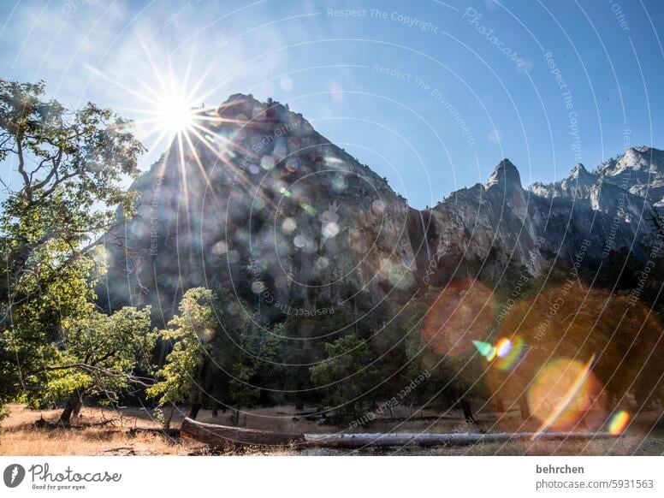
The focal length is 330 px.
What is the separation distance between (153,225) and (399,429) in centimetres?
5561

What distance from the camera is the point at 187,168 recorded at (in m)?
79.1

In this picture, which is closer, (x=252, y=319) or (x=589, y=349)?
(x=589, y=349)

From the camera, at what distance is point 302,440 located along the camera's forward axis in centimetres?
1756

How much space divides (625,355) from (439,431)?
43.9 feet

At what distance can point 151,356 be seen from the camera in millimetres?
19419

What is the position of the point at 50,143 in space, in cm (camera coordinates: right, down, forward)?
(-1044, -393, 1230)

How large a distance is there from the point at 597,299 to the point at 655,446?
915 cm

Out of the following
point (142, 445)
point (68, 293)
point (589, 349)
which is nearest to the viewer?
point (68, 293)

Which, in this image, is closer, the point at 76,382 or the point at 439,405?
the point at 76,382

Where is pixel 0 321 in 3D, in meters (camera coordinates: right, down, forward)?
(-11.30, 2.46, 11.26)

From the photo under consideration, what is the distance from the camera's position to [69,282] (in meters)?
13.0

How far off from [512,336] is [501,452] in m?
11.0

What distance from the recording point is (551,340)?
77.1 feet

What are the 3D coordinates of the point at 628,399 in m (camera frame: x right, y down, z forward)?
(27.06, 13.71, 30.83)

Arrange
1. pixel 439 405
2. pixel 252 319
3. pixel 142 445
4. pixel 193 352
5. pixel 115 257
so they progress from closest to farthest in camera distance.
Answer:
pixel 142 445, pixel 193 352, pixel 439 405, pixel 252 319, pixel 115 257

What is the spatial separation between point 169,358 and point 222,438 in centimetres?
1142

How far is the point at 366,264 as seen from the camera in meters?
69.6

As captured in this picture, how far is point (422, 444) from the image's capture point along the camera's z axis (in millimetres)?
19513

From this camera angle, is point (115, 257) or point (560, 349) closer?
point (560, 349)

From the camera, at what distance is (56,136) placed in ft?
40.0

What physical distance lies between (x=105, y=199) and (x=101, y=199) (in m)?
0.15

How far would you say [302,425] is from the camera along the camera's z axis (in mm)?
32287
